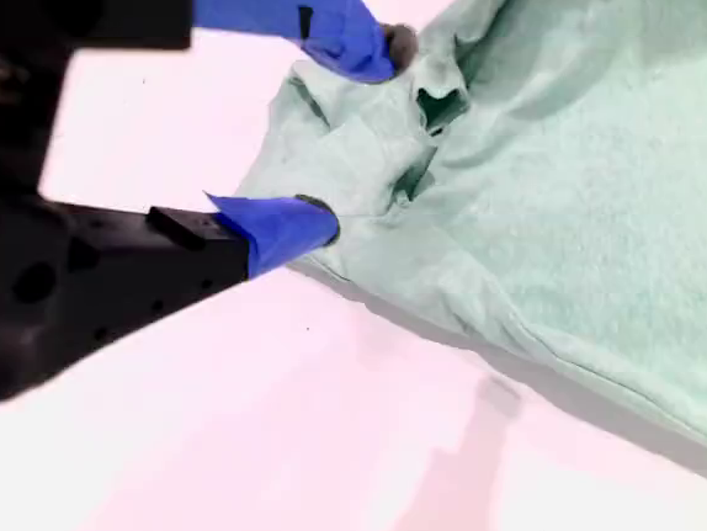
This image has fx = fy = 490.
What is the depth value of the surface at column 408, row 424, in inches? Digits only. 5.9
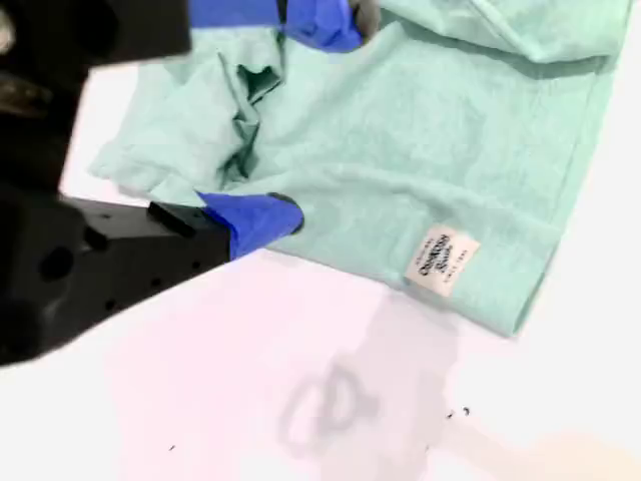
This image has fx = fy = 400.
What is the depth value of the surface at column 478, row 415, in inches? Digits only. 5.9
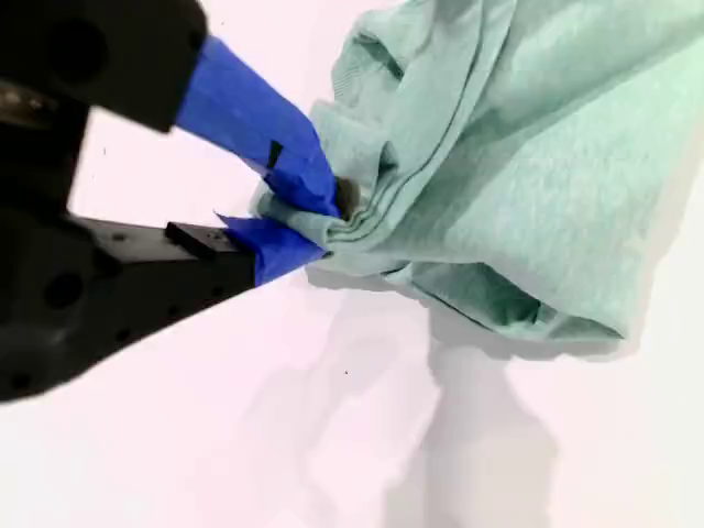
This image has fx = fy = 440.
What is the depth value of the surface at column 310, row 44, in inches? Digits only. 7.4
